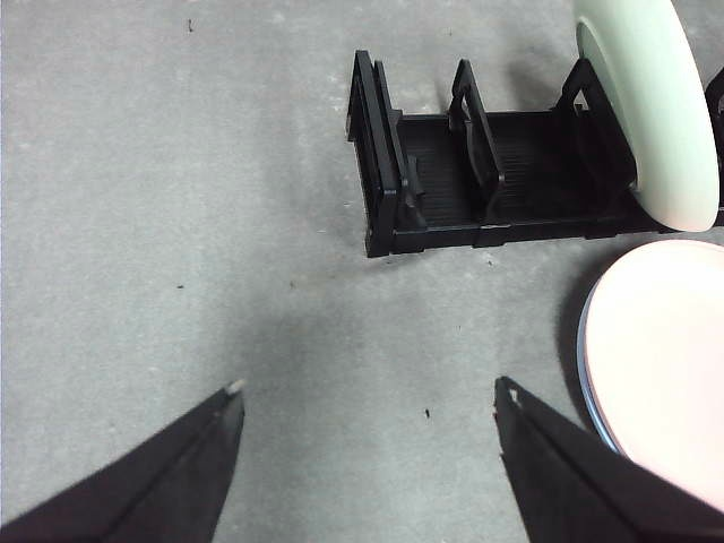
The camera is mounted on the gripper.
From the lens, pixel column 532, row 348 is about 35.2 centimetres away.
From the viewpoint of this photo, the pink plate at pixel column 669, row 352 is 35.8 centimetres away.
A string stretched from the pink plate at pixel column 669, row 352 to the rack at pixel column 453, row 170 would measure 20.3 centimetres.
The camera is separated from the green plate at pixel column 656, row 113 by 27.5 centimetres.
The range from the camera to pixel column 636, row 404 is 33.4 centimetres.
